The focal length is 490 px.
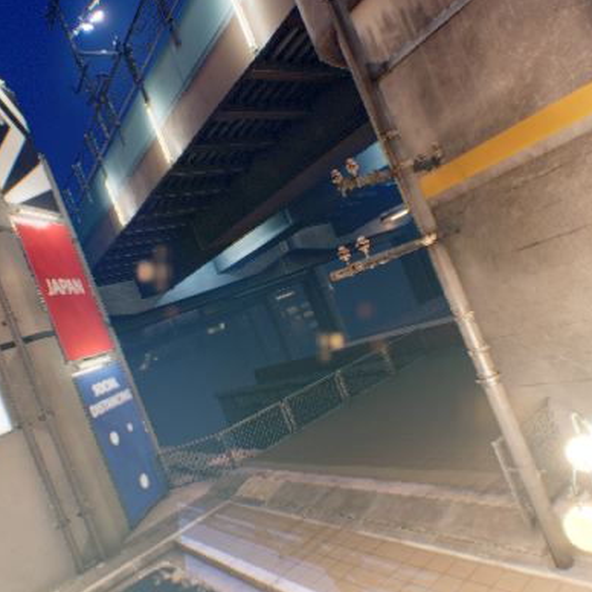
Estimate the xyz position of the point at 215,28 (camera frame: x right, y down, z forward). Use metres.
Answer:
(-1.91, -6.18, 11.37)

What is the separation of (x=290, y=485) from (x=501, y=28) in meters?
9.42

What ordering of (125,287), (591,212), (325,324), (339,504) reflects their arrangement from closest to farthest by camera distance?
(591,212)
(339,504)
(125,287)
(325,324)

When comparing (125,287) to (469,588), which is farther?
(125,287)

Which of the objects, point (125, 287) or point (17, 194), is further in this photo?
point (125, 287)

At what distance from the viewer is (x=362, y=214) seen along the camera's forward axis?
36104 mm

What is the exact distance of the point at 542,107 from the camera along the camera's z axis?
6.31 metres

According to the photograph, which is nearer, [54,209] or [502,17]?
[502,17]

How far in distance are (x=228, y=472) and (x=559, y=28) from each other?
40.8ft

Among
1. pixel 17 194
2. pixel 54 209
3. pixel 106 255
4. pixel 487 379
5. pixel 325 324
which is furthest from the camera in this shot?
pixel 325 324

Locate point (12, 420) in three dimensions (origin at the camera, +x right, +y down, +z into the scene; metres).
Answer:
(-6.79, 2.98, 11.02)

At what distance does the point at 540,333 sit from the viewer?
282 inches

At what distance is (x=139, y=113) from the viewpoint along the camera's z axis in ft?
49.8

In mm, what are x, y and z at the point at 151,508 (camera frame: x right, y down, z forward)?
(-4317, 6316, 13943)

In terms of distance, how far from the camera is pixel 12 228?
12.7 m

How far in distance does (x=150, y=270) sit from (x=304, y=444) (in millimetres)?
15950

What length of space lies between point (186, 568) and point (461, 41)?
34.2 feet

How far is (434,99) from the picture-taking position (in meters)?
7.27

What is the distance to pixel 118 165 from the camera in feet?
57.2

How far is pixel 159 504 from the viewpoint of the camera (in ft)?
46.3

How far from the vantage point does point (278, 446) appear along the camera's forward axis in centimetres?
1491

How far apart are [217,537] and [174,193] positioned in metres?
11.8

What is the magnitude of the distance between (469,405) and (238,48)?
9.96 metres
